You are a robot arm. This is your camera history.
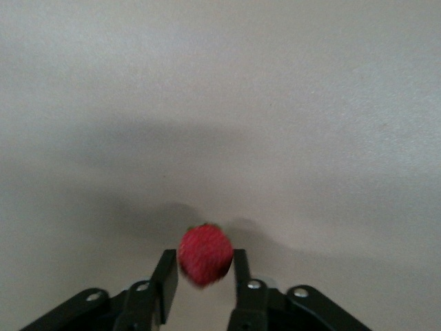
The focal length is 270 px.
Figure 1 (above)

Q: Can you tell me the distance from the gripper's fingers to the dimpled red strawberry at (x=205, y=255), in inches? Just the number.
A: 1.0
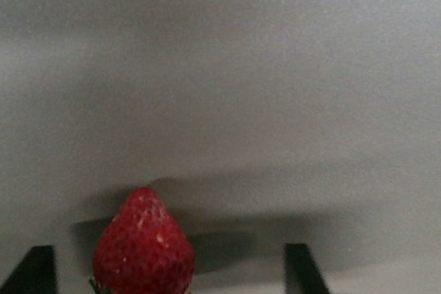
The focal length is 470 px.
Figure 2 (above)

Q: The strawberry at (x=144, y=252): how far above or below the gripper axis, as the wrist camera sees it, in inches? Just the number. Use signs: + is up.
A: 0.6
